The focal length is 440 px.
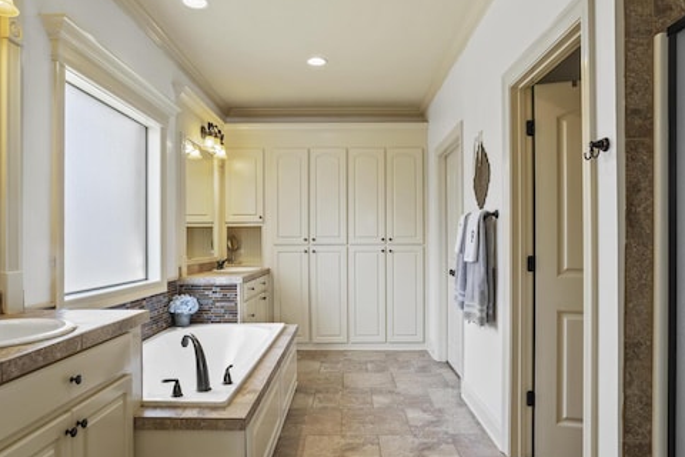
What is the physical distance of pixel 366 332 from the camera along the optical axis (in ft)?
15.2

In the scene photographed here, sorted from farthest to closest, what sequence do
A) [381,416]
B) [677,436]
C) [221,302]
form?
[221,302] → [381,416] → [677,436]

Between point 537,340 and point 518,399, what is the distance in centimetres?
32

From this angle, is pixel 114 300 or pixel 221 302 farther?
pixel 221 302

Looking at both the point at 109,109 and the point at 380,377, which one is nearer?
the point at 109,109

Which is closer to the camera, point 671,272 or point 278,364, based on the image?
point 671,272

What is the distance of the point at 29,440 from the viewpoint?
1.16 m

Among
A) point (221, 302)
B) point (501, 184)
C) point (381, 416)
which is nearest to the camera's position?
point (501, 184)

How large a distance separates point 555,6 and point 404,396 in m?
2.64

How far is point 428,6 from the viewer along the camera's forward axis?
2725mm

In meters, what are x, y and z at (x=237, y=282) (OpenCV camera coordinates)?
(-0.84, 0.43, 3.57)

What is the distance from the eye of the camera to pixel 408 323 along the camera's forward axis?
15.1 feet

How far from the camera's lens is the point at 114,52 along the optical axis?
8.25 feet

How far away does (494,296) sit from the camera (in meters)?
2.52

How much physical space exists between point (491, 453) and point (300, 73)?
3.17m

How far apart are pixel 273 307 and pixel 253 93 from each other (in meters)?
2.19

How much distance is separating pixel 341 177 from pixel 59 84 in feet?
9.65

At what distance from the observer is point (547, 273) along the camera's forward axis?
225 cm

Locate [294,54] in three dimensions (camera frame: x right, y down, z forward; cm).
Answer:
(-37, -135, 344)

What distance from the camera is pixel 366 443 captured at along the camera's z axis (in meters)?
2.51

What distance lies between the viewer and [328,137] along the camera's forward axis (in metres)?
4.69

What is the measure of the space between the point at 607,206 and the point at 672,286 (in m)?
0.30

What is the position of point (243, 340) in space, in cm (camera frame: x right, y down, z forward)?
(-73, 83, 328)
